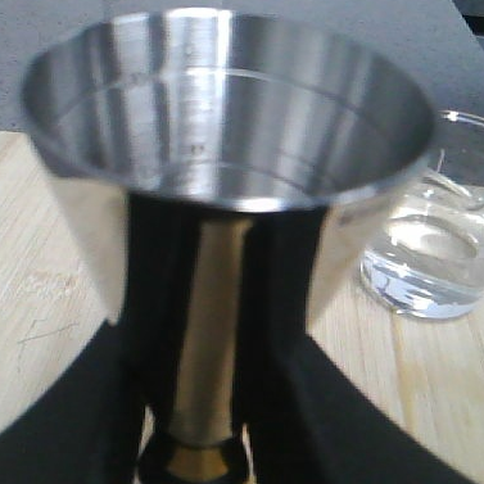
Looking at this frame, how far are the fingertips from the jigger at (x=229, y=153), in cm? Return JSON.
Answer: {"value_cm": 4.1}
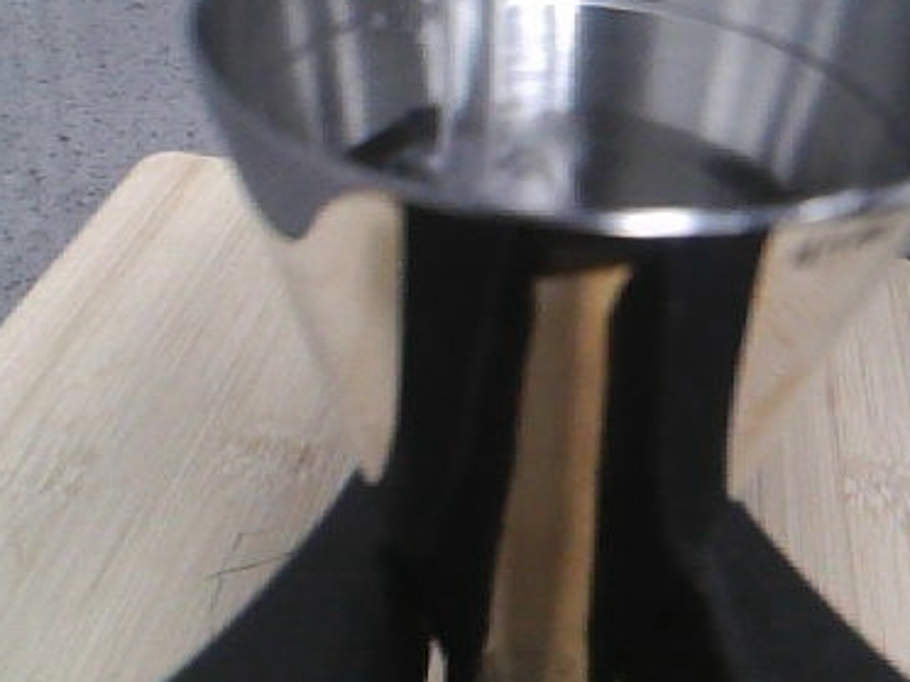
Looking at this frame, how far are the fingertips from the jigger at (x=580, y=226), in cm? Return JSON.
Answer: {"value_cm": 7.0}
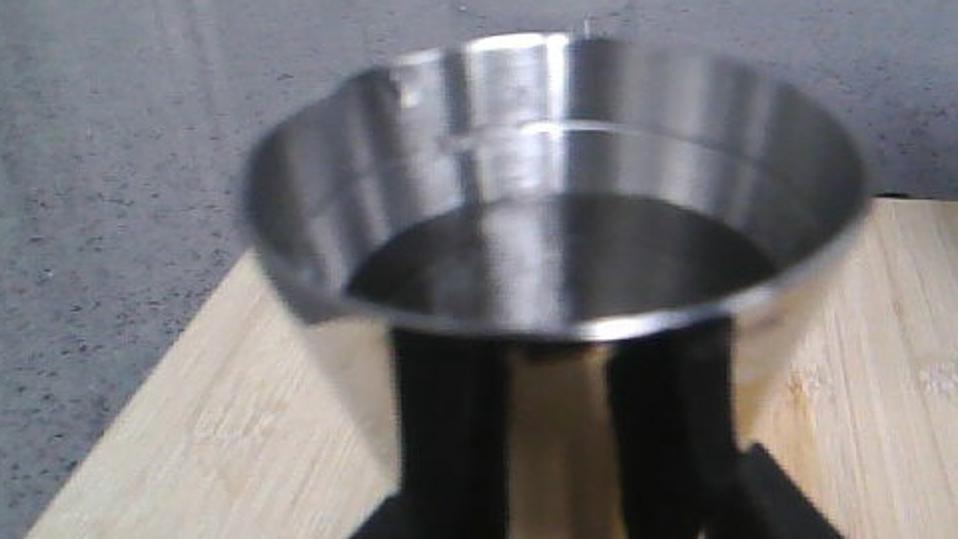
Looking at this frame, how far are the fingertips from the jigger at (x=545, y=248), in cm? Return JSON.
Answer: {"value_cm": 3.9}
